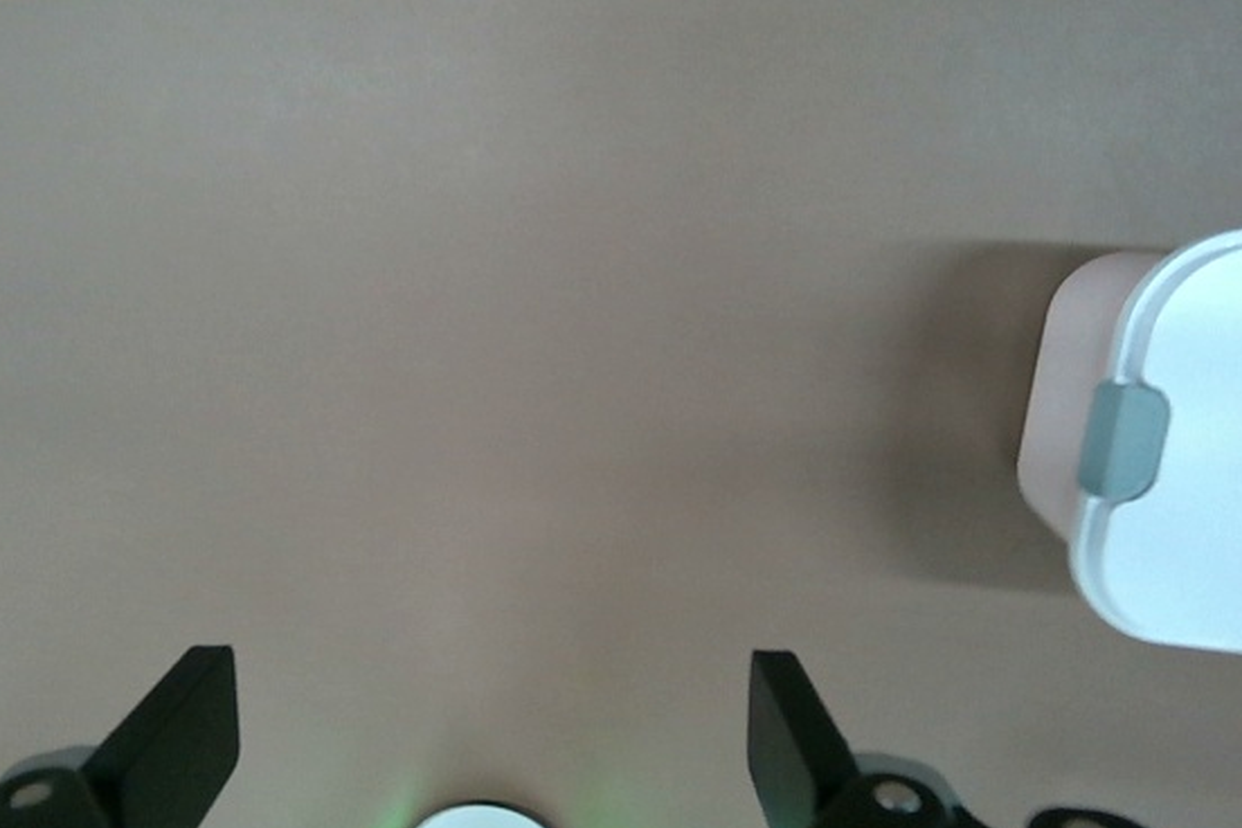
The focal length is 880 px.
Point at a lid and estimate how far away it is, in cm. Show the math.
Pixel: (1166, 532)
Edges: (1165, 262), (1165, 642)
Span in the image = 642 - 262 = 380 px
True span: about 21.6 cm
Depth = focal length * true span / span in the image = 880 * 21.6 / 380 = 50.0 cm
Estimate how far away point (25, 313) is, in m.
0.656
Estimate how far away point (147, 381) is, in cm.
66.1
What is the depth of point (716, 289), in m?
0.619
